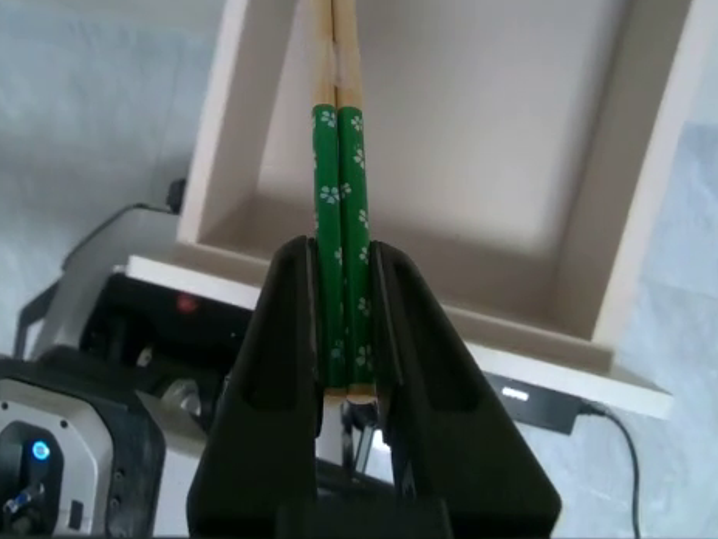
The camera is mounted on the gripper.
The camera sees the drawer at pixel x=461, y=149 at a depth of 53.5cm.
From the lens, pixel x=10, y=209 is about 96.6cm away.
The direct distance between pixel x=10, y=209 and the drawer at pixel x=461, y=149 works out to 92.8cm.
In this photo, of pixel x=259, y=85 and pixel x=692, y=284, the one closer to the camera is pixel x=259, y=85.
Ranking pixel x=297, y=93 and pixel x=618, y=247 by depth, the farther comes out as pixel x=297, y=93.
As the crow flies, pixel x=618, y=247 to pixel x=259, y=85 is 34.1cm.
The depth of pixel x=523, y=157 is 53.2cm.
